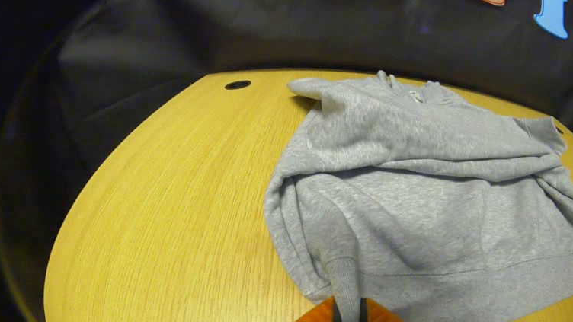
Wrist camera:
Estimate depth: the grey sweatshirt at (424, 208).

17.0 cm from the camera.

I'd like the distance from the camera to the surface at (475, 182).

18.1 cm or so.

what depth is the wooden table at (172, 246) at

It's about 16.7 cm away.

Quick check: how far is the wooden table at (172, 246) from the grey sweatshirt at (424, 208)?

roughly 20.6 cm

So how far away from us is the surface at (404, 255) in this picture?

Depth: 13.5 cm.

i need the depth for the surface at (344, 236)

About 14.5 cm.

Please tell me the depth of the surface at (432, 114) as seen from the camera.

Estimated at 27.2 cm.

